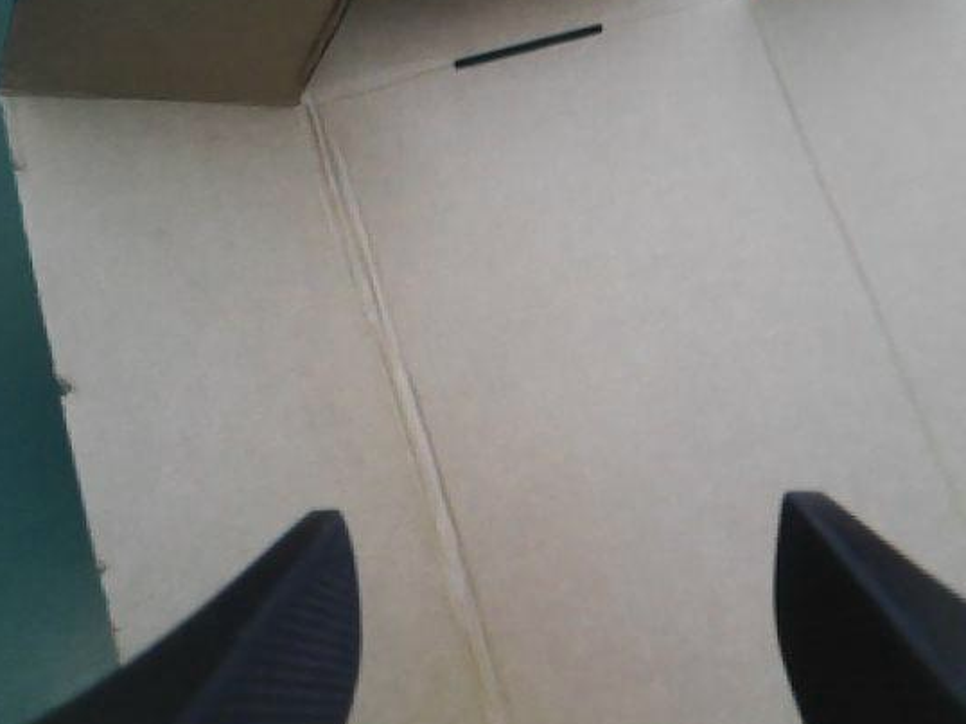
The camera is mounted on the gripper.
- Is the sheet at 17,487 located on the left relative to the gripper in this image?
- yes
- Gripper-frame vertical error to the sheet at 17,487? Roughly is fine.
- Move the gripper 8 centimetres down.
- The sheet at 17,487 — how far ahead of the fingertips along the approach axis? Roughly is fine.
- Something like 17 centimetres.
